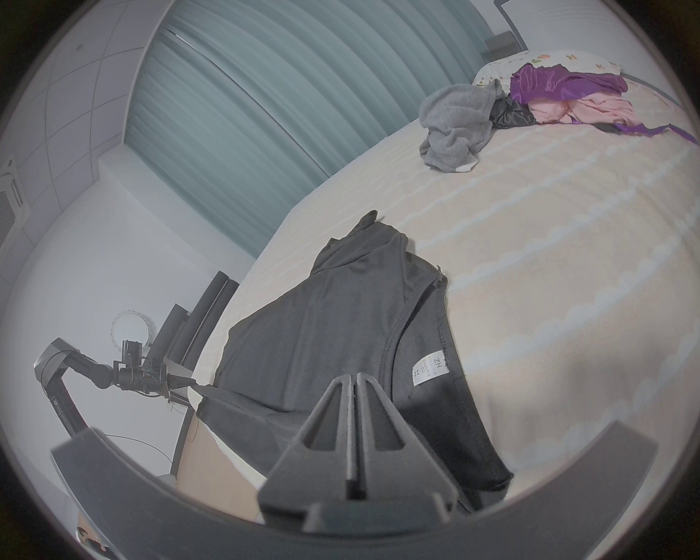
Q1. Quick one: the surface at (x=276, y=167) or the surface at (x=278, y=272), which is farther out from the camera?
A: the surface at (x=278, y=272) B: the surface at (x=276, y=167)
A1. B

Q2. The surface at (x=308, y=201) to the surface at (x=278, y=272), how far?
A: 72 centimeters B: 110 centimeters
A2. A

Q3. Less than 10 centimeters between the lens and the surface at (x=473, y=165)?
A: Yes B: No
A3. B

Q4. What's the straight distance from the surface at (x=239, y=158) over to the surface at (x=508, y=322)?
A: 213 centimeters B: 121 centimeters C: 378 centimeters D: 669 centimeters
A4. A

Q5. Tell me how far into the scene the surface at (x=239, y=158) sits, measured from the camera.
A: 145 centimeters B: 67 centimeters
A5. A

Q6. From this vantage point, how far off is the surface at (x=290, y=356)?
A: 17 centimeters B: 26 centimeters
A6. B

